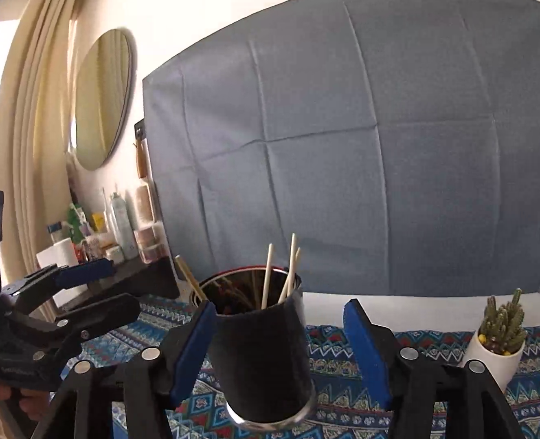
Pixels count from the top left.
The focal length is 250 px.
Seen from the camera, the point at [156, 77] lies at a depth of 22.4 inches.
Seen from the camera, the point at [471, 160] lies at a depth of 11.6 inches.
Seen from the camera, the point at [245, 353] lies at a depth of 7.2 inches.
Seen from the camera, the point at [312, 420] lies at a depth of 8.3 inches.
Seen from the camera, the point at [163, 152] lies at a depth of 24.0 inches.
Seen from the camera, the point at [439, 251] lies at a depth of 13.9 inches.
